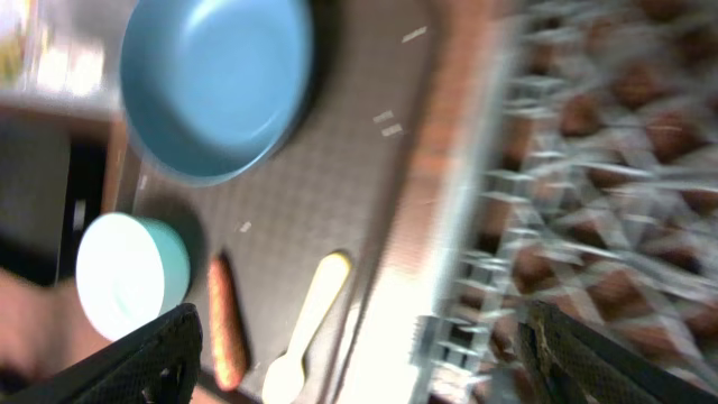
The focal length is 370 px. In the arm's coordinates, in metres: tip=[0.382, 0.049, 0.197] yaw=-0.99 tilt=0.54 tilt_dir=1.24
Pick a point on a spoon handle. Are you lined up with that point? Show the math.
Spoon handle: at (332, 269)
Going straight down, the gripper lands at: (445, 242)
Error right in the image ≈ -0.094 m
Error up in the image ≈ -0.028 m
Image right, in the arm's axes = (cos(yaw), sin(yaw)) = (cos(-0.99), sin(-0.99)) = (0.549, -0.836)
Image up, in the arm's axes = (-sin(yaw), cos(yaw)) = (0.836, 0.549)
Move = error right · image right + error up · image up = -0.094 · (0.549, -0.836) + (-0.028) · (0.836, 0.549) = (-0.075, 0.063) m
Goal = tip + move = (0.382, 0.049) + (-0.075, 0.063) = (0.307, 0.112) m
Length of the move = √((-0.075)² + 0.063²) = 0.098 m
Lined up (within 0.02 m)? 0.098 ≥ 0.02, so no
